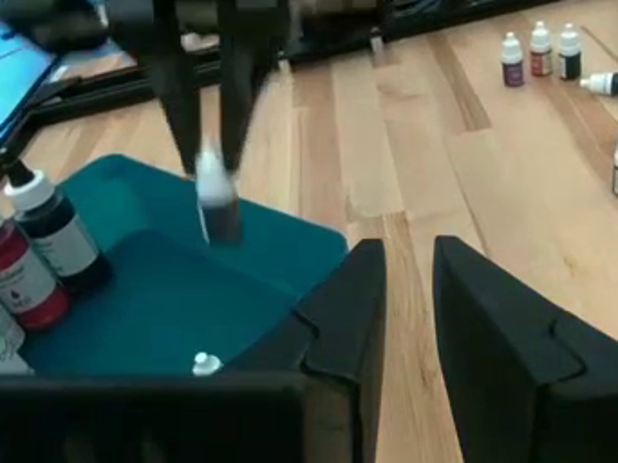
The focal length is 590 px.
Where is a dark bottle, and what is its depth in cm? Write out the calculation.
Location: (47, 216)
Edge pixels: (10, 168), (98, 285)
Size in pixels = sqrt((98 - 10)**2 + (285 - 168)**2) = 146 px
Actual size ~ 10.2 cm
Depth = focal length * actual size / size in pixels = 590 * 10.2 / 146 = 41.2 cm
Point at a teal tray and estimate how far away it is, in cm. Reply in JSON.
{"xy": [196, 297], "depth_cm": 39.9}
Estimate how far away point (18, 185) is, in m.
0.38
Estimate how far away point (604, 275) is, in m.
0.34
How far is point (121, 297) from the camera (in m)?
0.41
